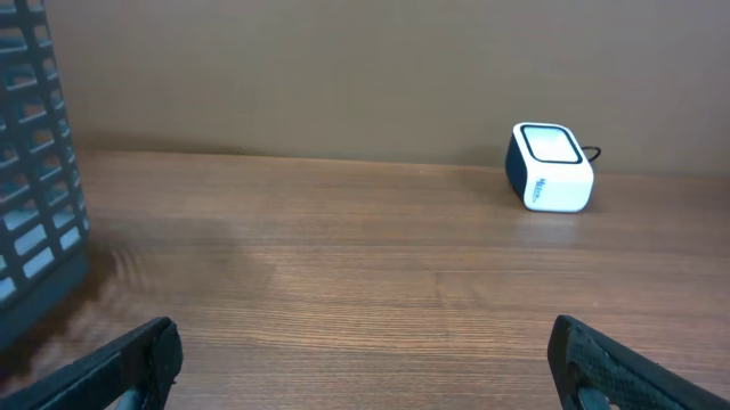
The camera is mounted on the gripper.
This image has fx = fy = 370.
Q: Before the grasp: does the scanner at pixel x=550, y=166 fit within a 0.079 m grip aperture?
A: No
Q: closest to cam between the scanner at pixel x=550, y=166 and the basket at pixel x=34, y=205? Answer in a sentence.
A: Of the scanner at pixel x=550, y=166 and the basket at pixel x=34, y=205, nearest the camera position is the basket.
